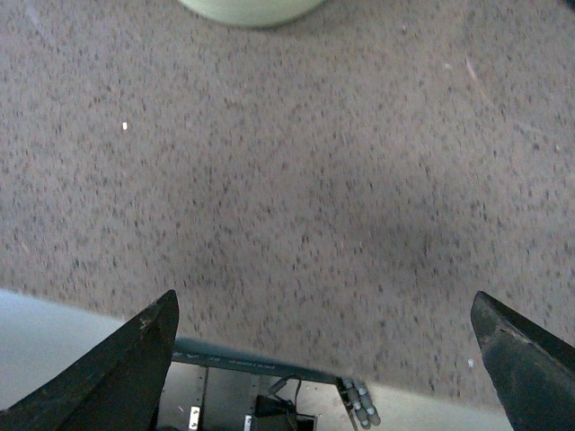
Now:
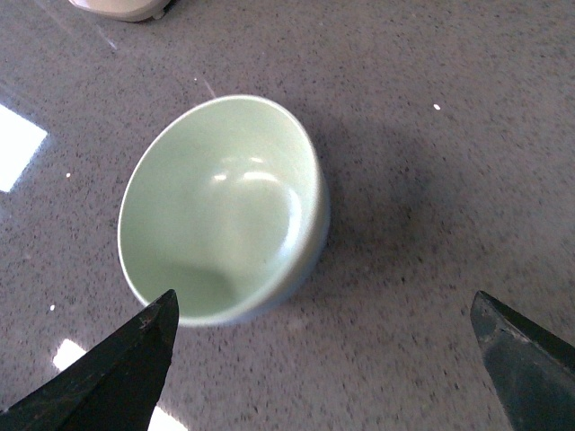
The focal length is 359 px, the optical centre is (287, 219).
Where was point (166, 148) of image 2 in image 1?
out of view
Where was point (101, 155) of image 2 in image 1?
out of view
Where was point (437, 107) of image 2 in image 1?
out of view
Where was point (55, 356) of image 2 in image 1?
out of view
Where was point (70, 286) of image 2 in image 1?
out of view
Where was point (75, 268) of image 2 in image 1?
out of view
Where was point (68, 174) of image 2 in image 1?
out of view
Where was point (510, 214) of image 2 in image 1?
out of view
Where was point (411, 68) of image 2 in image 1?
out of view
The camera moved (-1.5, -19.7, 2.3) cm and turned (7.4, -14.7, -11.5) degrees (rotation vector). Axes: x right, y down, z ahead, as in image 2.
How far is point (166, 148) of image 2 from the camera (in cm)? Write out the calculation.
Same point in image 1: out of view, so can't triangulate
Depth by eye ≈ 24.5 cm
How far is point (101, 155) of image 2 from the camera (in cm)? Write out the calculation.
Same point in image 1: out of view, so can't triangulate
Depth by eye ≈ 34.3 cm
